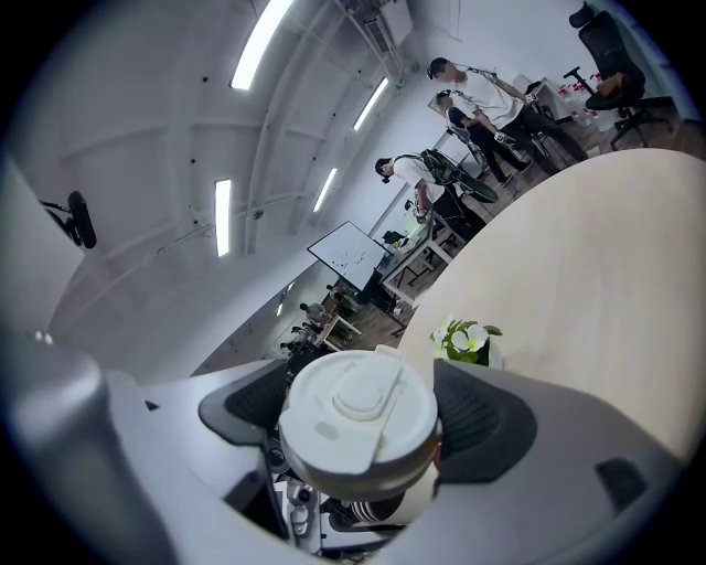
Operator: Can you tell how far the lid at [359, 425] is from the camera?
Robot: Approximately 6 cm.
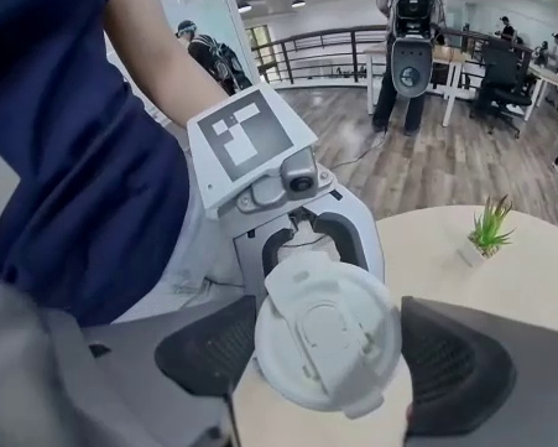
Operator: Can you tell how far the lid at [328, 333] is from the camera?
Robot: Approximately 8 cm.
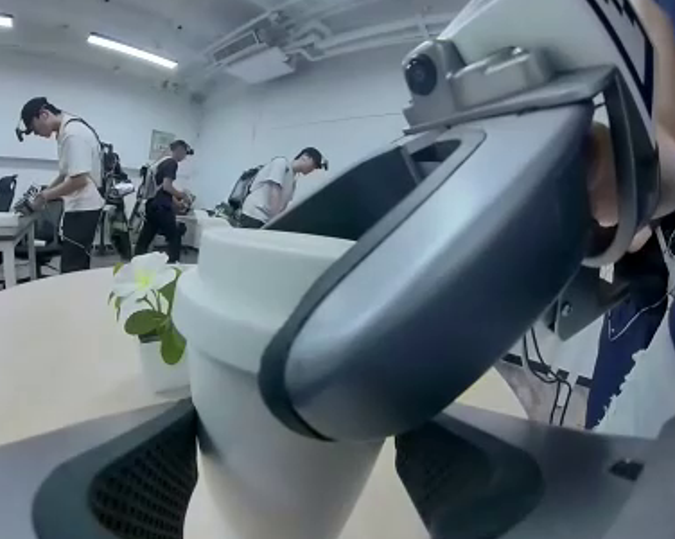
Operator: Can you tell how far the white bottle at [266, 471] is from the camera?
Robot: Approximately 6 cm.
